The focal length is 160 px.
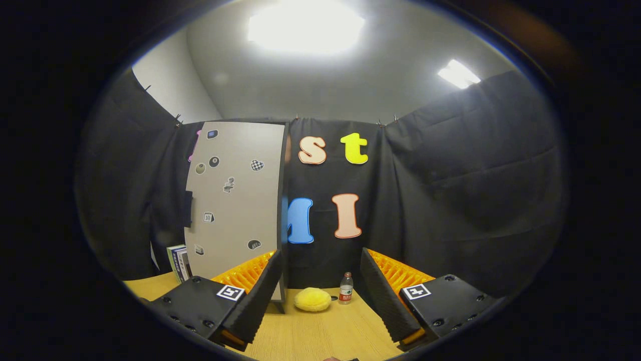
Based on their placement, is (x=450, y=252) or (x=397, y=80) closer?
(x=450, y=252)

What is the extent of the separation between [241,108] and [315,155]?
215.1 centimetres

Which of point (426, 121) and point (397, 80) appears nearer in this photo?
point (426, 121)

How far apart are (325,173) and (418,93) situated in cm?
199.9

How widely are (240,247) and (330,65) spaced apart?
215.4 centimetres

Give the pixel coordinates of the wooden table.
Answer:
(320, 336)

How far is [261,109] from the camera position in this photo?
2.243 metres

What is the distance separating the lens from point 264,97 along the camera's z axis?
198.1cm

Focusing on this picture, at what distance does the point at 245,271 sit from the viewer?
96mm

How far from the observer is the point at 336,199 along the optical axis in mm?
1014

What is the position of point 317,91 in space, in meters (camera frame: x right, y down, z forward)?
(-0.106, -1.499, 1.879)

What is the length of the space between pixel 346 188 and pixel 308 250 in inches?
19.84

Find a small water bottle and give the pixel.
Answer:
(346,288)

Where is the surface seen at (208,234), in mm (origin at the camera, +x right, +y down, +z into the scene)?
(-448, 209, 491)

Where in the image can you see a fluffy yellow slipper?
[312, 299]

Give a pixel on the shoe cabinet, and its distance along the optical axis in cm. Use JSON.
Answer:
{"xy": [233, 200], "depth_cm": 54.0}

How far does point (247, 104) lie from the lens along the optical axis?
210.4cm

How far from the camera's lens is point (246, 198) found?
551 mm

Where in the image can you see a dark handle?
[188,208]

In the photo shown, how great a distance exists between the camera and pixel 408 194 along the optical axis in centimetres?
95.7

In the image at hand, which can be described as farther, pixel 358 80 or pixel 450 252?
pixel 358 80

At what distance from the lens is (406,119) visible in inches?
41.12
